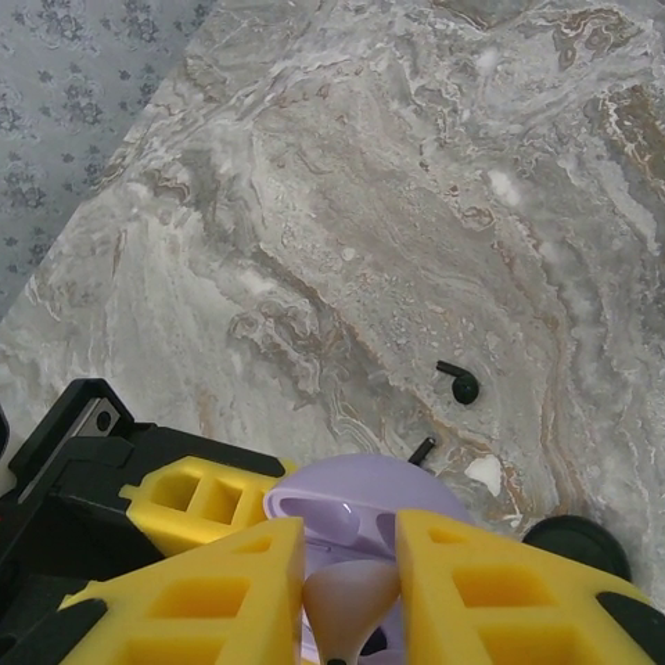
To push the black round disc @ <578, 541> toward the gripper, which side of it should your hand go on, right or left, as seen from the camera? Answer: Right
After turning the image 90 degrees clockwise, is the hinged lid @ <356, 499> above or below the black round disc @ <578, 541>? Answer: Above
To bring the camera into contact with one of the black round disc @ <578, 541> or the hinged lid @ <356, 499>, which needs more travel? Answer: The black round disc
